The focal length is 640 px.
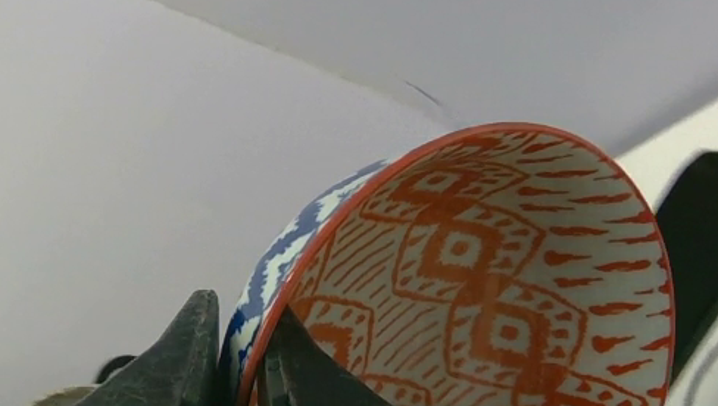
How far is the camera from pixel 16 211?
1.738 feet

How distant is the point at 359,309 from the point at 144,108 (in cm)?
47.2

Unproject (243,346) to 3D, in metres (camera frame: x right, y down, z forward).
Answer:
(-0.020, 0.025, 0.108)

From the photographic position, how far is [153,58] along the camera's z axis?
59.5 centimetres

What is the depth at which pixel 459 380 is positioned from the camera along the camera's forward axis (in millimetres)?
186

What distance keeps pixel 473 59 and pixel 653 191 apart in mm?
166

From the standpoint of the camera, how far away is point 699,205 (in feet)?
1.03

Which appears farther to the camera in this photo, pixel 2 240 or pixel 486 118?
pixel 486 118

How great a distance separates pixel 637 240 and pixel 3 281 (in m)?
0.52

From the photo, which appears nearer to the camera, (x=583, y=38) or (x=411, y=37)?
(x=583, y=38)

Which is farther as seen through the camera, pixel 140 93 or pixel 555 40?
pixel 140 93

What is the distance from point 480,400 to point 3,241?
48.1cm

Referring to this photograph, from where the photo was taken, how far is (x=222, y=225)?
0.56 m

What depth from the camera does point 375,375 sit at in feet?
0.58

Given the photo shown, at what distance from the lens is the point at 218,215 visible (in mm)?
567

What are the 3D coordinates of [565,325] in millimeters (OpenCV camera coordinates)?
(53, 32, 178)

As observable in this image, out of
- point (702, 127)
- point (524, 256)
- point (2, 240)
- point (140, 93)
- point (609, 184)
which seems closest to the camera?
point (609, 184)

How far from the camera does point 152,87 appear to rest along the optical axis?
1.926 ft

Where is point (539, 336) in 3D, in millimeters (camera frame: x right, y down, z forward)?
(48, 36, 181)

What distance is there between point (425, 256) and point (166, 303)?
0.41 metres

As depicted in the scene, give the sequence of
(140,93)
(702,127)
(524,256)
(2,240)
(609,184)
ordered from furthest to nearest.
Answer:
(140,93) → (2,240) → (702,127) → (524,256) → (609,184)

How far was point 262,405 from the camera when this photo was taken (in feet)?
0.32

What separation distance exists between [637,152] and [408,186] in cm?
44.0
